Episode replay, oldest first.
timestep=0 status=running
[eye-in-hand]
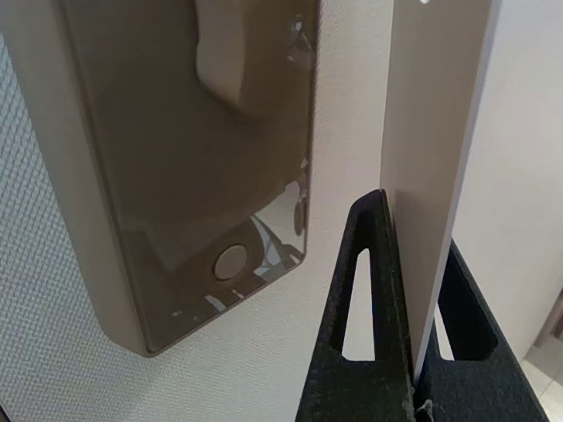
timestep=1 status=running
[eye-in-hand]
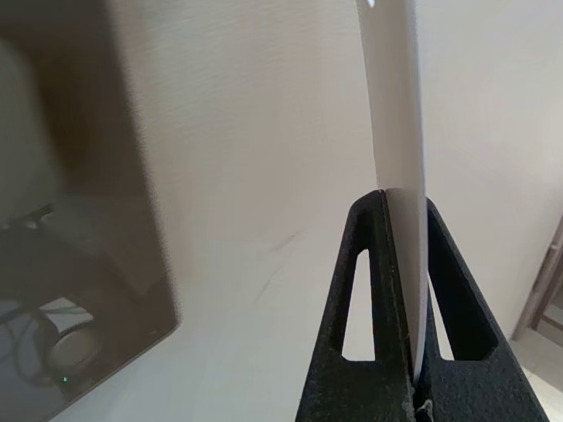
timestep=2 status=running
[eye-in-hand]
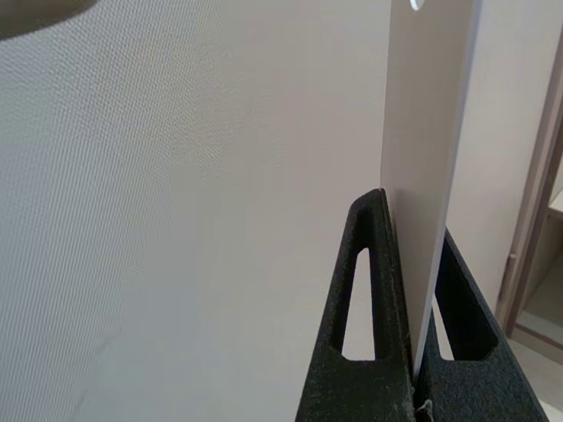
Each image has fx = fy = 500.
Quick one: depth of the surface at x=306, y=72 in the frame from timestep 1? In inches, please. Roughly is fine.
I'd estimate 8 inches.

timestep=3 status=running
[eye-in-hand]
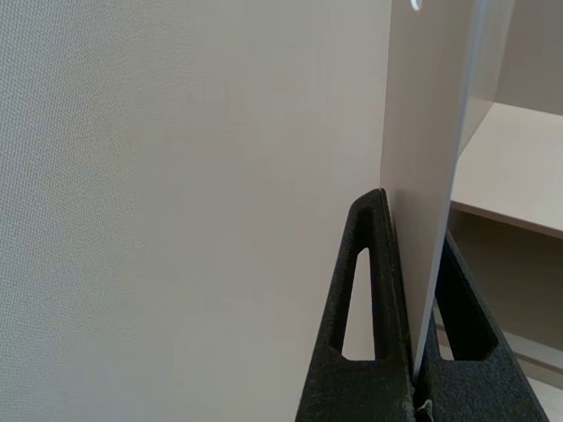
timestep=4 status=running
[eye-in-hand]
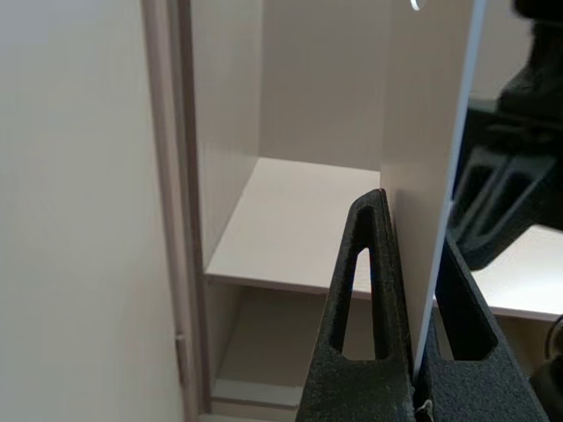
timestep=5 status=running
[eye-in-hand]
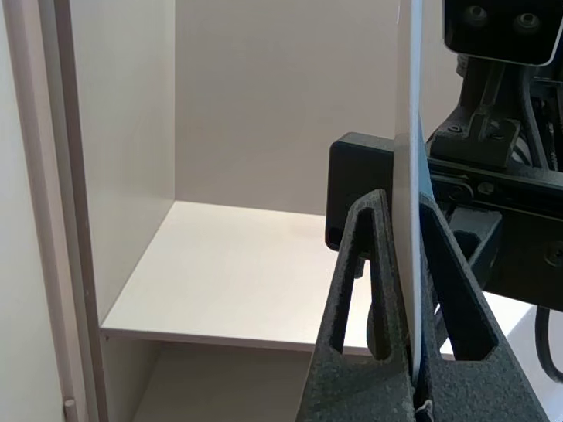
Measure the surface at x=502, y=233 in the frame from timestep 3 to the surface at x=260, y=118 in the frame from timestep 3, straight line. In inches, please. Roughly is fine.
Best guess: 36 inches.

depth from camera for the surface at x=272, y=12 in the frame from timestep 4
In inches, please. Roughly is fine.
Looks like 39 inches.

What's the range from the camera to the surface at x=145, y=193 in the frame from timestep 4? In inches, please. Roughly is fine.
Roughly 26 inches from the viewpoint.

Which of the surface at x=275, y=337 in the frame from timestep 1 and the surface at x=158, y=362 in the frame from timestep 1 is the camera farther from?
The surface at x=275, y=337 in the frame from timestep 1 is deeper.

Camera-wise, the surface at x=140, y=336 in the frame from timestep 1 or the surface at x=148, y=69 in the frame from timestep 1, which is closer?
The surface at x=148, y=69 in the frame from timestep 1 is in front.

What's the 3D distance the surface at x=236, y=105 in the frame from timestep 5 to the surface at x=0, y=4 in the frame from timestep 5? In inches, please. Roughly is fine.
About 21 inches.

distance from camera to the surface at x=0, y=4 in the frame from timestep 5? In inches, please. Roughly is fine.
Close to 19 inches.

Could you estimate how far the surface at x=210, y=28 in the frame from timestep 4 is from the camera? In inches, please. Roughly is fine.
Somewhere near 29 inches.

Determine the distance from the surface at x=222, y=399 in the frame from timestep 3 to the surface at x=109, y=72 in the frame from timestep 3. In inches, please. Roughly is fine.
They're about 12 inches apart.

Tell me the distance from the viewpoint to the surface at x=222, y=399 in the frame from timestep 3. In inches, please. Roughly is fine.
Close to 18 inches.

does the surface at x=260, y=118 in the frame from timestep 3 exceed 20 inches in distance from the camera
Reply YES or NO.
NO

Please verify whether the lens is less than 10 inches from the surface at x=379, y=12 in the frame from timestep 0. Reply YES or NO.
YES

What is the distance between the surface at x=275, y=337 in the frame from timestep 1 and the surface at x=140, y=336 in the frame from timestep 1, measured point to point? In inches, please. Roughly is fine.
Approximately 4 inches.

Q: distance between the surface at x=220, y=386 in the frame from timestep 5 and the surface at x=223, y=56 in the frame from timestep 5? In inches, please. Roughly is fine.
I get 25 inches.

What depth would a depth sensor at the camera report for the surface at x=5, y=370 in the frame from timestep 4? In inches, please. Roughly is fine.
The surface at x=5, y=370 in the frame from timestep 4 sits about 16 inches away.

